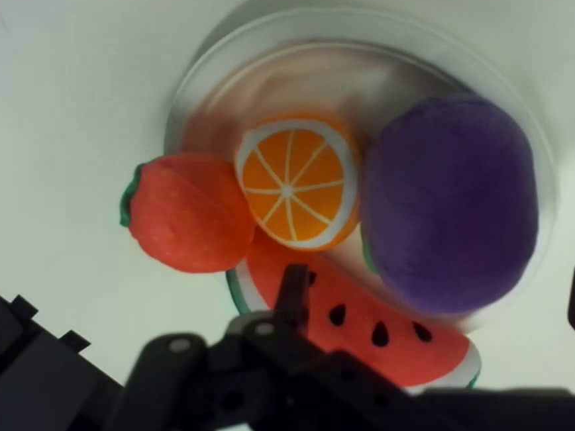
1. Which has the larger distance to the camera, the white plate @ 341,25 or the watermelon slice @ 374,338?
watermelon slice
2. How far away from the viewer does the spot at pixel 55,358 sit (mm)?
1927
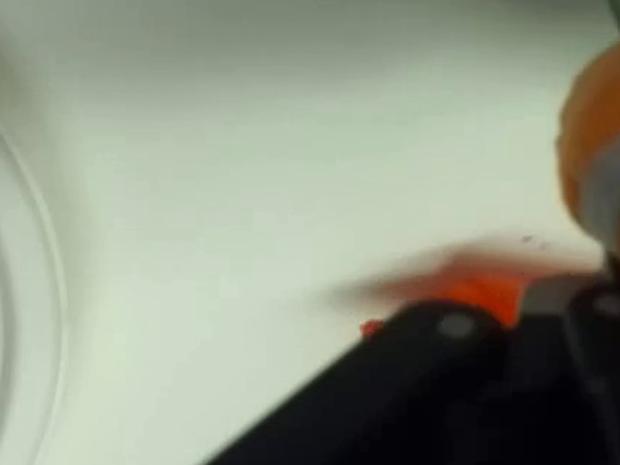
3. How far away from the viewer does the spot at pixel 15,297 sit (mm)?
254
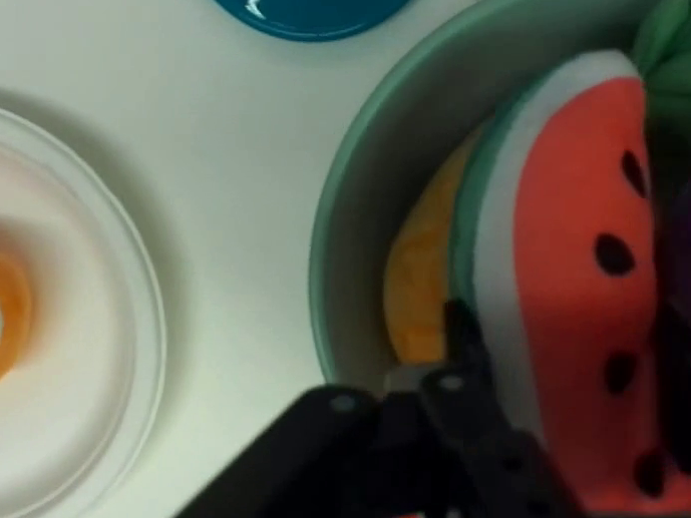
4. How far away from the viewer does the red watermelon-slice plush toy @ 577,223 sit (mm)?
142
